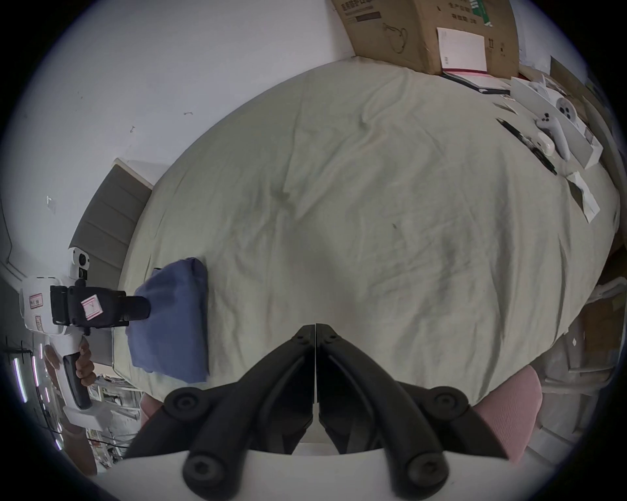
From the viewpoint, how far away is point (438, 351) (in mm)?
112

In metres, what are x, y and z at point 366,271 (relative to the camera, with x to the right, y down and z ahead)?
(0.048, 0.019, 0.165)

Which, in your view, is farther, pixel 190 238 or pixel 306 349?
pixel 190 238

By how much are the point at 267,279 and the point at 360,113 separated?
0.32m

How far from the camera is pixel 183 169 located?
23.93 inches

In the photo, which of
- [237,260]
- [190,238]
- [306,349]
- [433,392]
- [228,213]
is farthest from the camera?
[190,238]

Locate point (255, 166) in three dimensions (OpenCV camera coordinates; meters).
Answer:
(-0.109, -0.160, 0.319)

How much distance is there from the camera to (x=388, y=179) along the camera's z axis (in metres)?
0.20

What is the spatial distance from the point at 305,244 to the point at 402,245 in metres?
0.10

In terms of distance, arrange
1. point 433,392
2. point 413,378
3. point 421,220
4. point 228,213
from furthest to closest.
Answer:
point 228,213 → point 421,220 → point 413,378 → point 433,392

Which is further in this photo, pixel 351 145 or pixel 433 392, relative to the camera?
pixel 351 145

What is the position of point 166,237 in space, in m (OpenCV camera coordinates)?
(-0.383, -0.035, 0.385)

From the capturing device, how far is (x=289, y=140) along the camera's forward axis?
1.031 ft

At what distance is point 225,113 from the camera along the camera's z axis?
0.76 meters

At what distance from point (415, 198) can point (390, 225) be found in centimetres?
4.4

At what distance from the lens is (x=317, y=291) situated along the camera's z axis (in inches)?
6.90

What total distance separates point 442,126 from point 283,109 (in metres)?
0.41

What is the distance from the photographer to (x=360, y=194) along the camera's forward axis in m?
0.20

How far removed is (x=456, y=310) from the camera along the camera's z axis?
4.67 inches

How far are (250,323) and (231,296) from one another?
1.88 inches

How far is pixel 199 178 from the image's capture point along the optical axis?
0.44m

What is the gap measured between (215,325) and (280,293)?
0.11 metres

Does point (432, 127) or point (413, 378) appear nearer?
point (413, 378)
